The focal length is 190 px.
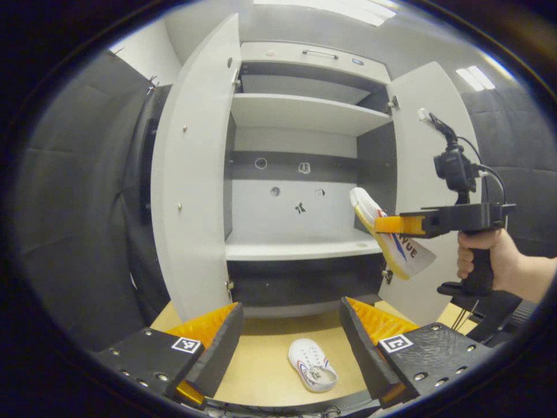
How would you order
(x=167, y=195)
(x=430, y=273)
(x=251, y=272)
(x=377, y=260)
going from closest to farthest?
(x=167, y=195)
(x=430, y=273)
(x=377, y=260)
(x=251, y=272)

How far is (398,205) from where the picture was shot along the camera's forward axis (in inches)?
17.47

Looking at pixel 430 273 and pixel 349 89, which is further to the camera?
pixel 349 89

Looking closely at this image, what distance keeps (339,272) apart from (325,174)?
1.427 feet

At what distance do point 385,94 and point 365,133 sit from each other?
0.661ft

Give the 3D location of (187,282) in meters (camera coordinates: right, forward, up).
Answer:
(-0.120, 0.203, -0.108)

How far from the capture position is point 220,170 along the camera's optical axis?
1.253 ft

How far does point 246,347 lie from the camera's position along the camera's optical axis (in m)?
0.386

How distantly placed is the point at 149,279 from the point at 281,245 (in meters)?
0.631

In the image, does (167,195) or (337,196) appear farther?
(337,196)

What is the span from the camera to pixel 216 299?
0.322m

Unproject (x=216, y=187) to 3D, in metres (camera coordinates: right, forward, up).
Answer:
(-0.125, 0.358, 0.049)

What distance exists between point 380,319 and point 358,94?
0.796m

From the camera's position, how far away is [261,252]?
1.374 feet

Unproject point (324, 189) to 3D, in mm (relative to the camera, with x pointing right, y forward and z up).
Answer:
(169, 662, 81)

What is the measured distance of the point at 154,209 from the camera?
15.3 centimetres

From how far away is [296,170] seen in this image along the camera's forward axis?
2.098 feet

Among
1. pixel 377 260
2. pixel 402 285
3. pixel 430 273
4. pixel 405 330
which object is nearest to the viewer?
pixel 405 330

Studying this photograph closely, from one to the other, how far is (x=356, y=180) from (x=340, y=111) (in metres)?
0.322

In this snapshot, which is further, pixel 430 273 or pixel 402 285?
pixel 402 285

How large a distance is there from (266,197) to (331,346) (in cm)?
58.9

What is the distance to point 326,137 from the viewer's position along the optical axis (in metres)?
0.643

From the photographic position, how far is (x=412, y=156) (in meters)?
0.377
